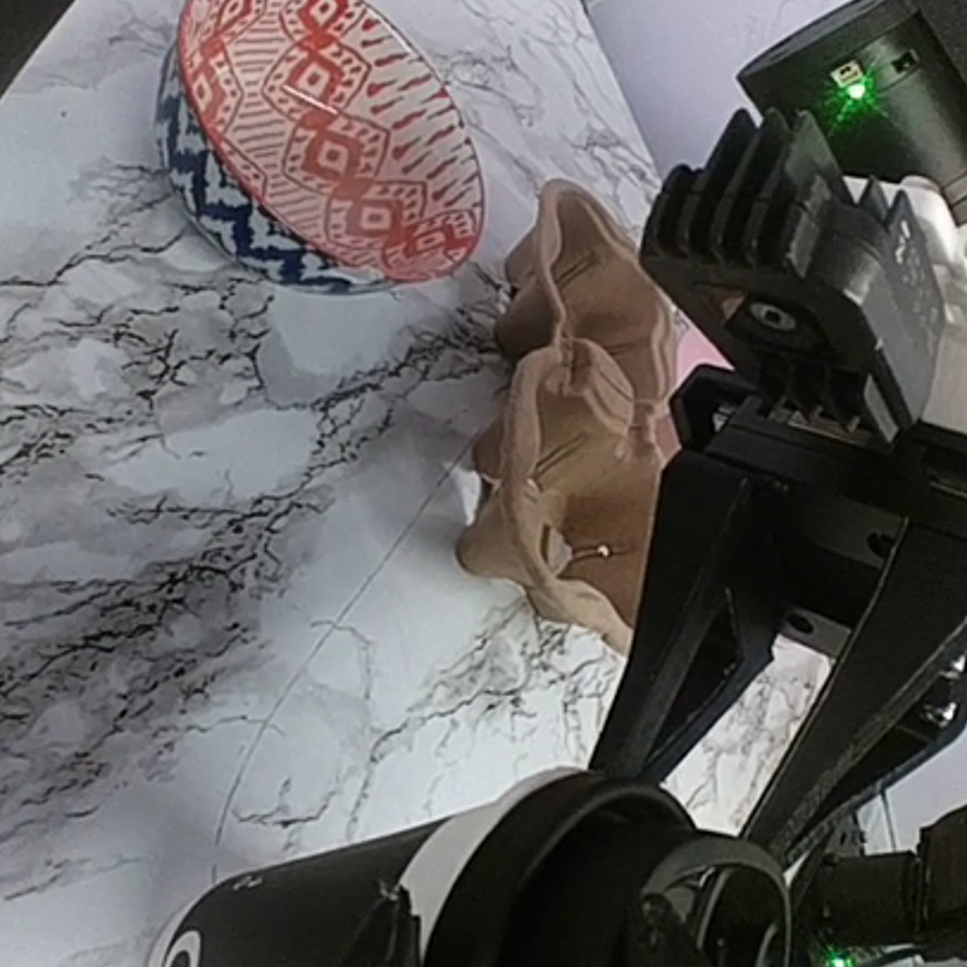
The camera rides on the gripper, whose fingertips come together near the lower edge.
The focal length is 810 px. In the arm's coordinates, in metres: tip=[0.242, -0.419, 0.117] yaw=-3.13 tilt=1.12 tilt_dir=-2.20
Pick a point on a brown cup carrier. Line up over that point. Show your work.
Brown cup carrier: pixel (570, 463)
Where the gripper would land: (521, 935)
Gap right in the picture ≈ 0.157 m
Gap up in the picture ≈ 0.152 m
Picture right, in the arm's axes = (cos(yaw), sin(yaw)) = (cos(-3.13), sin(-3.13)) = (-1.000, -0.012)
Picture up, in the arm's axes = (-sin(yaw), cos(yaw)) = (0.012, -1.000)
Move = gap right × picture right + gap up × picture up = 0.157 × (-1.000, -0.012) + 0.152 × (0.012, -1.000) = (-0.155, -0.154) m
Target = tip + move = (0.242, -0.419) + (-0.155, -0.154) = (0.087, -0.573) m
Length of the move = √((-0.155)² + (-0.154)²) = 0.218 m
Lined up to begin with (within 0.02 m)? 0.218 ≥ 0.02, so no
